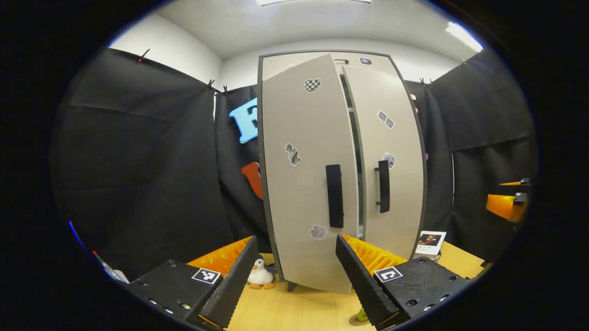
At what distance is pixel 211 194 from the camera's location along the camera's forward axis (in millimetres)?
917

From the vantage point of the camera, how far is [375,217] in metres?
0.313

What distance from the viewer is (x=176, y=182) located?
684mm

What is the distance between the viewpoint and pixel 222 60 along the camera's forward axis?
158.5 cm

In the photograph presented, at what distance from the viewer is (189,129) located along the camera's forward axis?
0.800 m

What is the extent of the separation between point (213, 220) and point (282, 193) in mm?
732

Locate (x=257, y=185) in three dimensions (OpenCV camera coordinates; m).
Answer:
(-0.244, 0.148, 1.030)

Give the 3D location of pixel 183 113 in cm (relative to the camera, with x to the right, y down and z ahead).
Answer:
(-67.2, -35.9, 74.5)

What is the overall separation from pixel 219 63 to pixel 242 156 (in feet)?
5.606

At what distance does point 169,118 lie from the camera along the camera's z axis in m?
0.649

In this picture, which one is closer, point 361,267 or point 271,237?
point 361,267

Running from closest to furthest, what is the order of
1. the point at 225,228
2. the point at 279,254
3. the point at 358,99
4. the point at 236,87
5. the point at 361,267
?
the point at 361,267
the point at 358,99
the point at 279,254
the point at 225,228
the point at 236,87

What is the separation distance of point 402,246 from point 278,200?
0.424m

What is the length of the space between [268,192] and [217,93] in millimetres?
1141

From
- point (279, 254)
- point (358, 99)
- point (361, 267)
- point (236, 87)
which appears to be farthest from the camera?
point (236, 87)

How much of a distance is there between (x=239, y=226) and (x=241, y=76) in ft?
5.795

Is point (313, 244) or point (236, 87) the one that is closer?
point (313, 244)

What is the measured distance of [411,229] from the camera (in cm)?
35.4

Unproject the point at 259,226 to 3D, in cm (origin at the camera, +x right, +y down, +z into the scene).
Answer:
(-24.5, 48.7, 102.8)

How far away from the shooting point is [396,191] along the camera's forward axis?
0.335 metres

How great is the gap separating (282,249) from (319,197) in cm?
23.7

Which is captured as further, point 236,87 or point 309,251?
point 236,87

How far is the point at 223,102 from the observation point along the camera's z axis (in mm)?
1083
